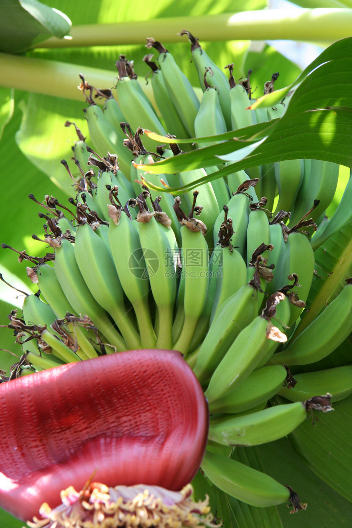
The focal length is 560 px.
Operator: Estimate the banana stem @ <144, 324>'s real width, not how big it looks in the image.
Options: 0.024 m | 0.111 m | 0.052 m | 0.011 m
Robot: 0.011 m
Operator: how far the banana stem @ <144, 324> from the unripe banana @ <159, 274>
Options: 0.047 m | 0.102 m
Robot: 0.047 m
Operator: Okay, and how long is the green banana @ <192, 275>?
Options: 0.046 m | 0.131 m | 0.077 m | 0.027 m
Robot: 0.131 m
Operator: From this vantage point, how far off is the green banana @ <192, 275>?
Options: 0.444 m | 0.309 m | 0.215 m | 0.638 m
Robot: 0.444 m
